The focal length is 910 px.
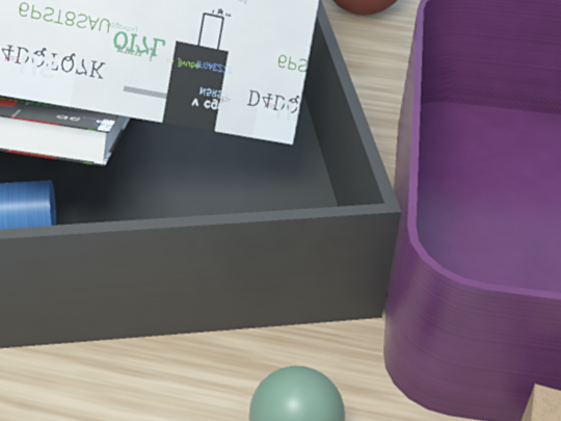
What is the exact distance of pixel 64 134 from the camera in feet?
1.419

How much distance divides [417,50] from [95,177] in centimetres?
20.5

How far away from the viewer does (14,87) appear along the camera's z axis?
1.456 feet

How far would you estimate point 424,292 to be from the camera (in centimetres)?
39.8

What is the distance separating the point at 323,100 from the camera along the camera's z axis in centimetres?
56.0

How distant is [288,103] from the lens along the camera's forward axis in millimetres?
495

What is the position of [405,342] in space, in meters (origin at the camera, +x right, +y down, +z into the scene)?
(0.058, 0.061, 0.425)

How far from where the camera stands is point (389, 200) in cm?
43.6

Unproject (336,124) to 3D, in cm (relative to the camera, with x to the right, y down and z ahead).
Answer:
(3.2, -5.0, 52.9)

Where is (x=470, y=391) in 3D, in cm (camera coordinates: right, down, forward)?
(8.7, 8.3, 42.2)

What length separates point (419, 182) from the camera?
560 mm

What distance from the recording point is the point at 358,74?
2.140ft

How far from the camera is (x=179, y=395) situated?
0.437 metres
